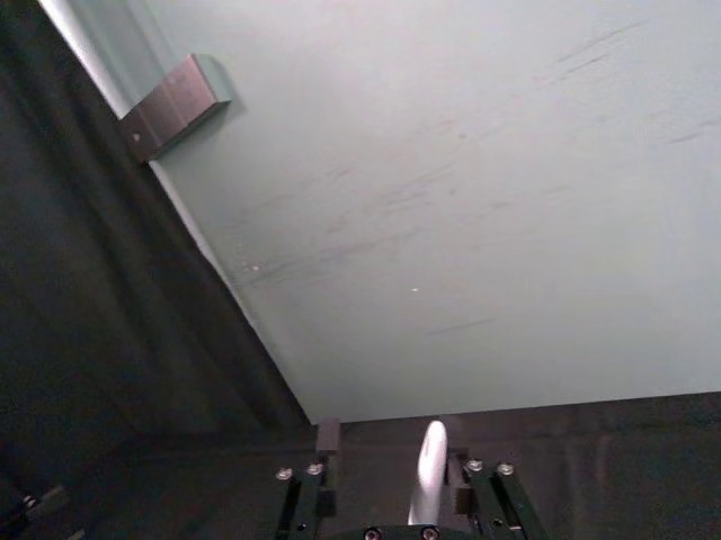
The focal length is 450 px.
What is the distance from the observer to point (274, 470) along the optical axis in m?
0.523

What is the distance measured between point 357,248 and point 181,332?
1.420ft

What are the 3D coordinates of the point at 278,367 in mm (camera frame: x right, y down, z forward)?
(-187, 224, 1028)

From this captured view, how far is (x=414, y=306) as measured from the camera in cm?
80.0

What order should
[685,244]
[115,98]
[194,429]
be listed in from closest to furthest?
[685,244]
[115,98]
[194,429]

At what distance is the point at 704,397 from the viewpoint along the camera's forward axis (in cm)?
34.5

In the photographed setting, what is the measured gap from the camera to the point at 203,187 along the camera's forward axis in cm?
89.6

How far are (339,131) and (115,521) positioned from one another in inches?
25.60

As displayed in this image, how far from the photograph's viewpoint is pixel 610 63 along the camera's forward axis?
531mm

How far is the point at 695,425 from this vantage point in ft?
1.076

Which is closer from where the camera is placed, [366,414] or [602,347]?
[602,347]

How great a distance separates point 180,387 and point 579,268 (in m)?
0.800

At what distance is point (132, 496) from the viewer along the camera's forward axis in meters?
0.632

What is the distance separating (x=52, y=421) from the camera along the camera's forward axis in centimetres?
79.7

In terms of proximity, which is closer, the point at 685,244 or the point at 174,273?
the point at 685,244

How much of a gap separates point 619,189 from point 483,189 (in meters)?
0.177

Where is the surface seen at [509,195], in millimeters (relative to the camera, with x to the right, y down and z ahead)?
(219, -111, 647)
